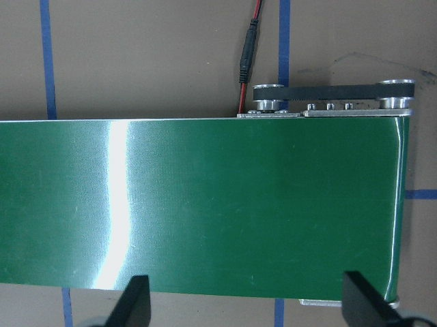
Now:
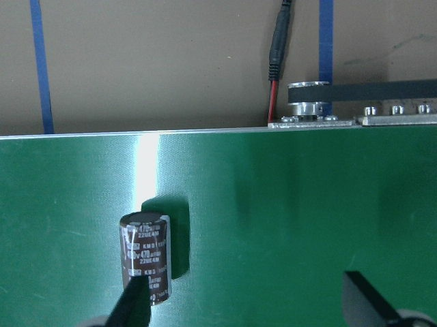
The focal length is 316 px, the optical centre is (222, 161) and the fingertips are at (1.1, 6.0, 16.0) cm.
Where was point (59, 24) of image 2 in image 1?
[66, 30]
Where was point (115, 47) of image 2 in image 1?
[113, 50]
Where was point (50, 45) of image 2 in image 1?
[57, 47]
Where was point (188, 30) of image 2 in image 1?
[176, 39]
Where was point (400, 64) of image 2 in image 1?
[339, 73]
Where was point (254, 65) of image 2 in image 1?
[228, 70]
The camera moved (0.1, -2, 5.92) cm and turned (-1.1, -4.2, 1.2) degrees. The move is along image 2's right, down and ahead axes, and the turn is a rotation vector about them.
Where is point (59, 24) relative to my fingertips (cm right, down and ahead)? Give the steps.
In image 1: (66, 30)
Lens distortion: small
Without the rotation = (66, 30) rotated by (1.1, 4.2, -1.2) degrees = (90, 30)
Disparity in x = 90 − 59 = 31 px
Pixels from centre = 90 − 222 = -132 px
Depth = (focal length × move right − pixels from centre × move ahead) / disparity = (316 × 0.1 − (-132) × 5.92) / 31 = (31.6 − (-781.44)) / 31 = 813.04 / 31 = 26.2 cm
Right of the camera = (x − centre x) × depth / focal length = (59 − 222) × 26.2 / 316 = -13.5 cm
Down from the camera = (y − centre y) × depth / focal length = (24 − 161) × 26.2 / 316 = -11.4 cm
From the fingertips = (right, down, depth) − fingertips = (-13.5, -11.4, 26.2) − (1.1, 6.0, 16.0) = (-14.6, -17.4, 10.2) cm
Would the fingertips close on that exact spot? no
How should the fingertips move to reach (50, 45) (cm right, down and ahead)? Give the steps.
In image 1: (57, 47)
Lens distortion: small
Without the rotation = (57, 47) rotated by (1.1, 4.2, -1.2) degrees = (82, 47)
Disparity in x = 82 − 50 = 32 px
Pixels from centre = 82 − 222 = -140 px
Depth = (focal length × move right − pixels from centre × move ahead) / disparity = (316 × 0.1 − (-140) × 5.92) / 32 = (31.6 − (-828.8)) / 32 = 860.4 / 32 = 26.9 cm
Right of the camera = (x − centre x) × depth / focal length = (50 − 222) × 26.9 / 316 = -14.6 cm
Down from the camera = (y − centre y) × depth / focal length = (45 − 161) × 26.9 / 316 = -9.9 cm
From the fingertips = (right, down, depth) − fingertips = (-14.6, -9.9, 26.9) − (1.1, 6.0, 16.0) = (-15.7, -15.9, 10.9) cm
Would the fingertips close on that exact spot? no
